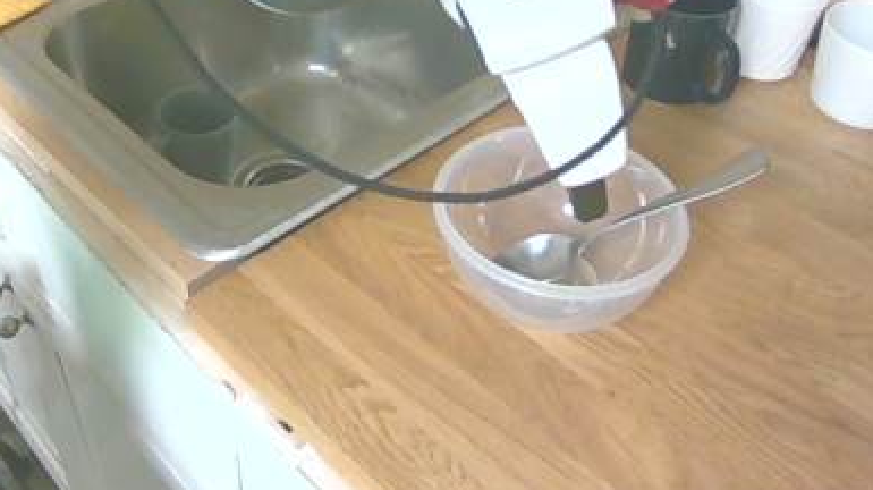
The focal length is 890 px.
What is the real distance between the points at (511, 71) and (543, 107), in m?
0.023
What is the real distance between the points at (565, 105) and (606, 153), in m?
0.038
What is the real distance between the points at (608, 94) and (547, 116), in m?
0.030
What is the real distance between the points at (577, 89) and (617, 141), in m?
0.039
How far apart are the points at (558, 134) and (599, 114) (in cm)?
2.1
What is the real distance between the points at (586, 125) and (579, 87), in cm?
2.2
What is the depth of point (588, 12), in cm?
40.3
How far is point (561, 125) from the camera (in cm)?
42.7
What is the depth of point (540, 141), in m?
0.433
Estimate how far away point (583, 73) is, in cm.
41.7
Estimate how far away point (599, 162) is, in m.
0.442
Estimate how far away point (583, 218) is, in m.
0.548
